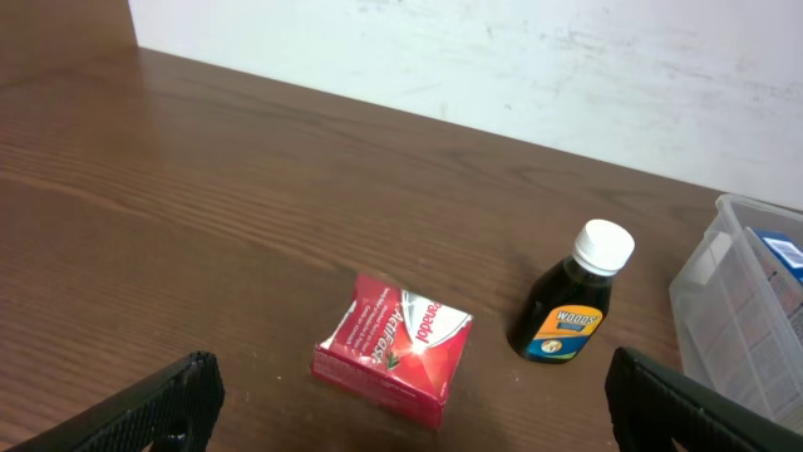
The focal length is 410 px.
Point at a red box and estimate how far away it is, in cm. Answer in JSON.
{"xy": [395, 345], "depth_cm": 24.7}
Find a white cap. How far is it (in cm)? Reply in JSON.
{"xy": [604, 247], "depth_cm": 23.3}
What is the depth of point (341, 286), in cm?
32.4
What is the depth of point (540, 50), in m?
0.528
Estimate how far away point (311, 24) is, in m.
0.575
